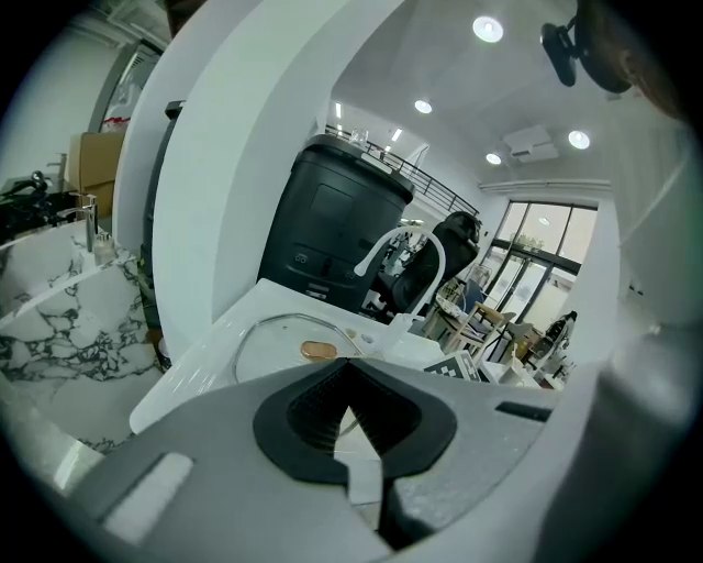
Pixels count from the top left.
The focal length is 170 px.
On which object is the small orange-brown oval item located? In the white sink basin
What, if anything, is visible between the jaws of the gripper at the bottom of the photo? A pale, flat strip
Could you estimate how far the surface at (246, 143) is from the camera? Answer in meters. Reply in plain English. It's 0.206 m away.
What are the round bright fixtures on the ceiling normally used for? They are normally used to light the room.
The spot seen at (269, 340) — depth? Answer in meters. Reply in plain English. The camera is 0.337 m from the spot seen at (269, 340).
